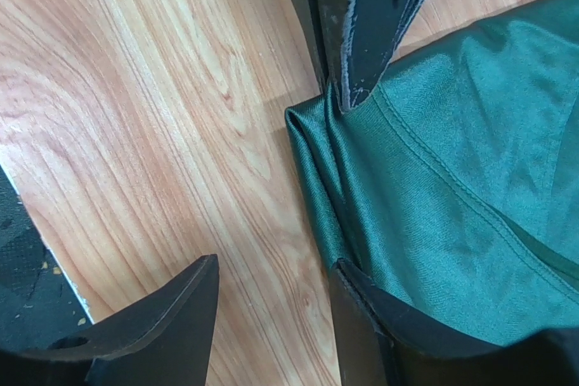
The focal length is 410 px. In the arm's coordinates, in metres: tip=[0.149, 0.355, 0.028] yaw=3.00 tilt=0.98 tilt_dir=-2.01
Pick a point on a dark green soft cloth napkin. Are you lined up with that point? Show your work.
Dark green soft cloth napkin: pixel (495, 180)
Where the gripper would land, going straight down: (258, 265)
Gap right in the image: about 0.128 m
Gap up in the image: about 0.038 m
Image right, in the arm's axes = (cos(yaw), sin(yaw)) = (cos(3.00), sin(3.00)) = (-0.990, 0.141)
Image up, in the arm's axes = (-sin(yaw), cos(yaw)) = (-0.141, -0.990)
Move = gap right * image right + gap up * image up = 0.128 * (-0.990, 0.141) + 0.038 * (-0.141, -0.990) = (-0.132, -0.020) m
New position = tip + move = (0.149, 0.355) + (-0.132, -0.020) = (0.017, 0.335) m
Distance to move = sqrt((-0.132)^2 + (-0.020)^2) = 0.134 m
Lined up (within 0.02 m)? 0.134 >= 0.02, so no
